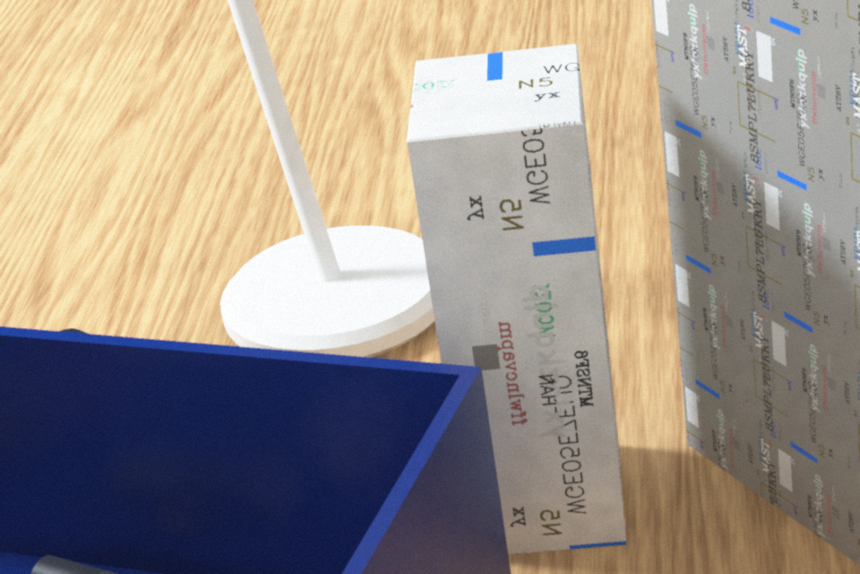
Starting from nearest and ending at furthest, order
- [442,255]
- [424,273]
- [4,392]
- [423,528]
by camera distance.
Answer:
[423,528] < [442,255] < [4,392] < [424,273]

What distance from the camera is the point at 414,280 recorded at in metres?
0.983

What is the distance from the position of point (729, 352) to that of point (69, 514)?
289 millimetres

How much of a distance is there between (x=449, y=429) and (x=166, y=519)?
0.572 feet

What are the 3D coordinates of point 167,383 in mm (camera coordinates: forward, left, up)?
(766, 105, -38)

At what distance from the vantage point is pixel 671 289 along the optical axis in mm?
977

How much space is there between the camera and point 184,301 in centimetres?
103.3

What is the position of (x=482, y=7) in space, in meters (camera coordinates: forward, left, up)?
(1.332, -0.036, 0.193)

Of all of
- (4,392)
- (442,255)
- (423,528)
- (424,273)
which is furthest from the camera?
(424,273)

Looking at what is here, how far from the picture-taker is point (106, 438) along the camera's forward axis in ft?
2.607

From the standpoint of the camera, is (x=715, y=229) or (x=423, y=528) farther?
(x=715, y=229)

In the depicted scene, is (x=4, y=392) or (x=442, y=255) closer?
(x=442, y=255)

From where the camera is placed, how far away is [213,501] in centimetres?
79.2

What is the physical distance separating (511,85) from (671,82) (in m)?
0.067

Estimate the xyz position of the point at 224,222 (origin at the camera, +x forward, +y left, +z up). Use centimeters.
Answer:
(110.6, 11.8, 3.7)

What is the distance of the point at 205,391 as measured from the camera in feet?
2.499

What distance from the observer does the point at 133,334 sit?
3.315ft

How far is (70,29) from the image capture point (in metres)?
1.402

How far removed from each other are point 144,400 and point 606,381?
18.6cm

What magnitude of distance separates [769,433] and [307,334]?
25.8cm

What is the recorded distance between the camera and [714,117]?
2.443 ft
